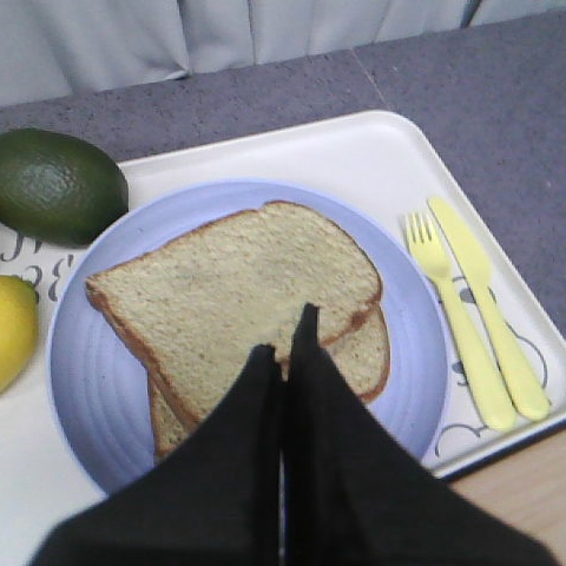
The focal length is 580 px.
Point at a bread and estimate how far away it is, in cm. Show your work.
Pixel: (225, 289)
Opposite edges: (135, 356), (345, 233)
Span in pixels = √((345 - 135)² + (356 - 233)²) = 243 px
Real span ≈ 13.7 cm
Depth = focal length · real span / span in pixels = 580 · 13.7 / 243 = 32.7 cm
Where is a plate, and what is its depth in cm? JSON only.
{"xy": [97, 383], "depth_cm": 31.2}
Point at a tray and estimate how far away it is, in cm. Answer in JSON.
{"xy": [0, 474], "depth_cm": 29.5}
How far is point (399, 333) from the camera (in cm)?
35.7
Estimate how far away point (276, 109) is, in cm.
46.1
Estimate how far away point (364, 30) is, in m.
0.509
